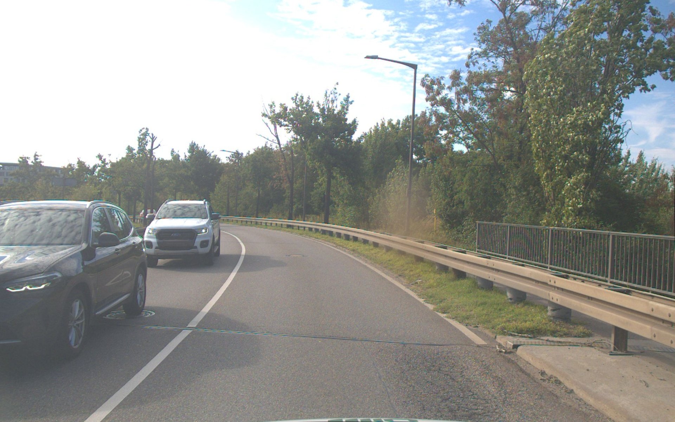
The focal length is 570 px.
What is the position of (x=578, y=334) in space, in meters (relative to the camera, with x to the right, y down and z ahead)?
(2.68, 1.38, 6.46)

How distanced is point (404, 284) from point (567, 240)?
15.7ft

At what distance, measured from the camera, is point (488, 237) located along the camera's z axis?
17.3 m

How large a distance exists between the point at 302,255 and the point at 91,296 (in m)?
12.9

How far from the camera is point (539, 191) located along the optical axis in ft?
56.8

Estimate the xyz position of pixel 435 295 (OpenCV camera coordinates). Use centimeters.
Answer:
(156, 142, 955)

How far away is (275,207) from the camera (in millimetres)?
79940

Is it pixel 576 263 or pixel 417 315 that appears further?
pixel 576 263

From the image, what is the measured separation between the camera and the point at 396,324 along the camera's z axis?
776 centimetres

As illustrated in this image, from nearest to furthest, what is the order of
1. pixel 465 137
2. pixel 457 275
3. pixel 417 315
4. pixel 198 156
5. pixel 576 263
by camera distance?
1. pixel 417 315
2. pixel 457 275
3. pixel 576 263
4. pixel 465 137
5. pixel 198 156

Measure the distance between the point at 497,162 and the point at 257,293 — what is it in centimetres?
1391

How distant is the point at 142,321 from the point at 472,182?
14419 mm

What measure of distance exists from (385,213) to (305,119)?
1128cm

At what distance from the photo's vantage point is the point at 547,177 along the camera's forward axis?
14.5m

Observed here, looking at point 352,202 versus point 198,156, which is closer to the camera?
point 352,202

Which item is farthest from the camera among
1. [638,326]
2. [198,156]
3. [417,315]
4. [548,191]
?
[198,156]

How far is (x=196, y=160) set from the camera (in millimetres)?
77336

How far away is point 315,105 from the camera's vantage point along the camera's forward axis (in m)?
33.5

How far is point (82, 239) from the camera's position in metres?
7.19

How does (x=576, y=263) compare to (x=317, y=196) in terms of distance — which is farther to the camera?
(x=317, y=196)

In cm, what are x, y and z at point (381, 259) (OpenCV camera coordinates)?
(110, 139, 1614)

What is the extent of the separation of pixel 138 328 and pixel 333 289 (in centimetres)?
431

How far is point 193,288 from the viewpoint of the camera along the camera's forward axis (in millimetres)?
11655
